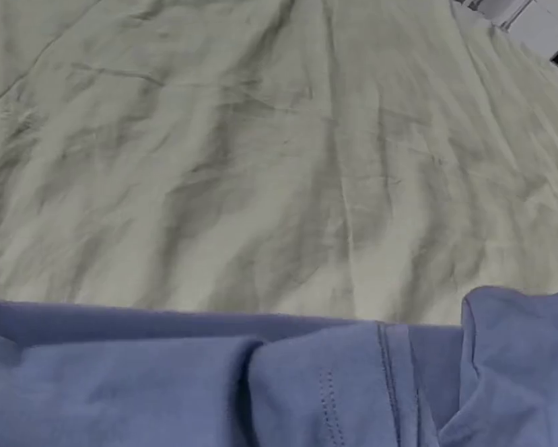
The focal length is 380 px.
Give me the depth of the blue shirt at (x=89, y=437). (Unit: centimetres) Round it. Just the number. 10
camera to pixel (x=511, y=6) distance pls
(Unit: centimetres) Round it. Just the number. 281
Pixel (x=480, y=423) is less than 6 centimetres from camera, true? No
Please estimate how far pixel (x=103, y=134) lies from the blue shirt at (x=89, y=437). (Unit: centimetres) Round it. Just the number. 14
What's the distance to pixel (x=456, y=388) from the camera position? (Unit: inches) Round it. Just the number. 5
